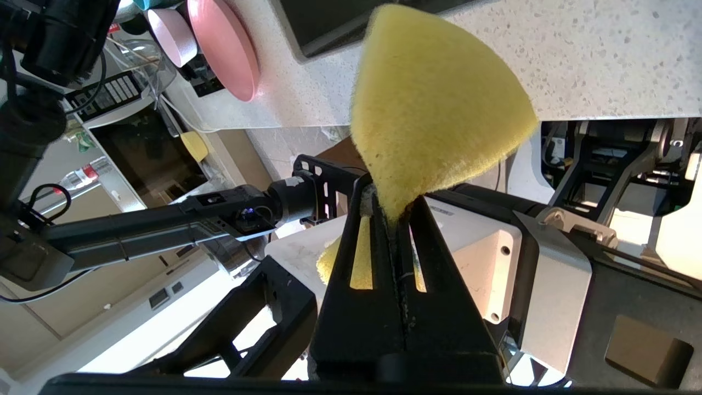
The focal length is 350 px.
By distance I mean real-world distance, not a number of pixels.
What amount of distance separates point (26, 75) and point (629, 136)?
1.185m

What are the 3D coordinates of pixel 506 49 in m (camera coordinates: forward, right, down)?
(0.284, 0.125, -0.121)

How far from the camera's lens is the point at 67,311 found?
3082 mm

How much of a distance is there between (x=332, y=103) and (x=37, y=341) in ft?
12.660

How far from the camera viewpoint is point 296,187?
702 mm

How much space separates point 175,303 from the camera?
3224mm

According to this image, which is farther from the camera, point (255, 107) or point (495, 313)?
point (255, 107)

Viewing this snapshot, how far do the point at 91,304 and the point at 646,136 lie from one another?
13.304ft

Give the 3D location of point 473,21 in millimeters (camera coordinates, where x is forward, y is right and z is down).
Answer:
(292, 100, -147)

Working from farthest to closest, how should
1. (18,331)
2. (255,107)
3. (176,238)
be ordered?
(18,331)
(255,107)
(176,238)

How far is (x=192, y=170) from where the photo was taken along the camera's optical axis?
151.2 centimetres

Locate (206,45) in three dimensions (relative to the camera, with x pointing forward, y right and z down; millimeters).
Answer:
(694, -289, -303)

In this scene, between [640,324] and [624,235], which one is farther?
[624,235]

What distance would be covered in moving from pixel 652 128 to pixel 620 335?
0.755 metres

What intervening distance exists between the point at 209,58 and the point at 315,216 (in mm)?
392

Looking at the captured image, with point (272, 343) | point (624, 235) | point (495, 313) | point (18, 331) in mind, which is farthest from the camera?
point (18, 331)

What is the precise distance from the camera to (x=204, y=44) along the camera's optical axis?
70.0cm

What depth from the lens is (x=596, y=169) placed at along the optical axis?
916 mm

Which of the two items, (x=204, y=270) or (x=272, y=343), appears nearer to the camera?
(x=272, y=343)

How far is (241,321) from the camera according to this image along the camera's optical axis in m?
0.363

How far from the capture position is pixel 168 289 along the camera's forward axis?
11.132ft

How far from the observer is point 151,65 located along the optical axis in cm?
111.3

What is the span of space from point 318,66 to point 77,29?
0.294 m
